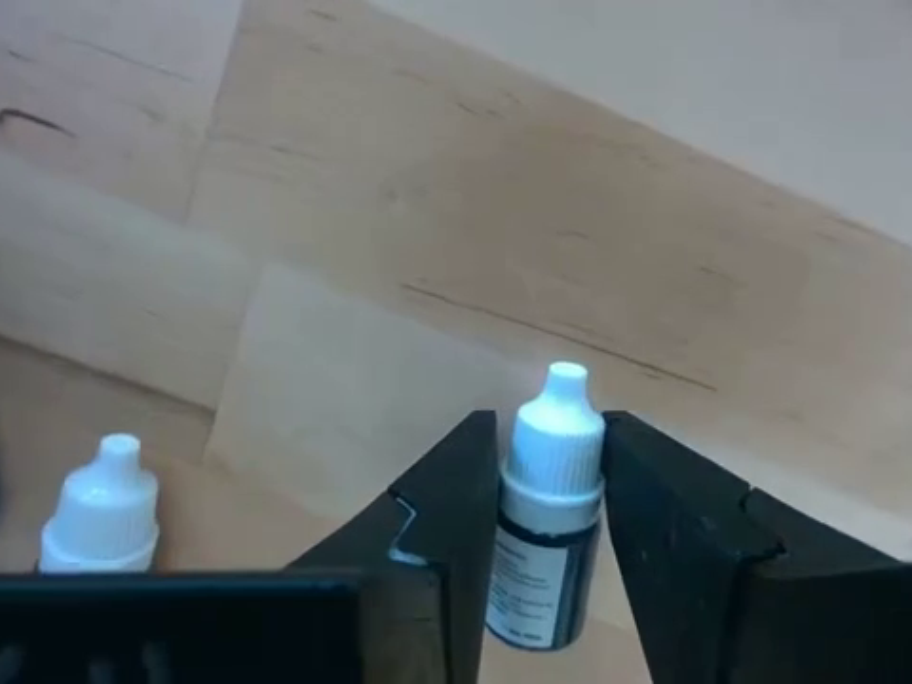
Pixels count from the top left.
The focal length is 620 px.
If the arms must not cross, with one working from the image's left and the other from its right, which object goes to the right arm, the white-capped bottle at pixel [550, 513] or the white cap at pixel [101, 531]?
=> the white-capped bottle
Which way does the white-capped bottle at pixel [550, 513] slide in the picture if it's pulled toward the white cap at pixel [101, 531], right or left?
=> left
